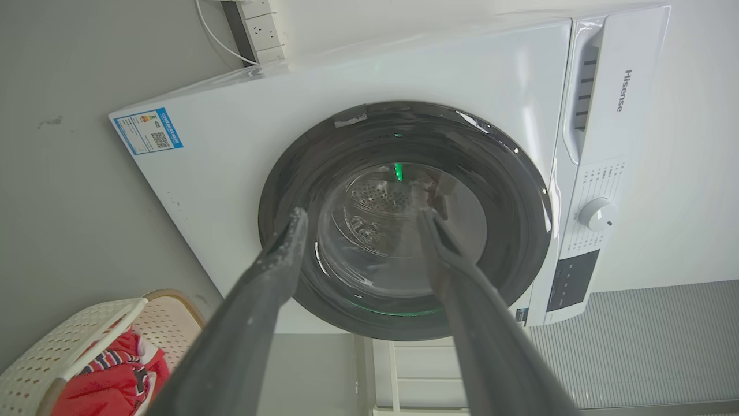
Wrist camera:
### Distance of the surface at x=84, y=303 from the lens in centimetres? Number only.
42.7

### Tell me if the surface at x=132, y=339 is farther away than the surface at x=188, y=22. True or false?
False.

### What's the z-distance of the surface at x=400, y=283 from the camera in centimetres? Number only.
60.1

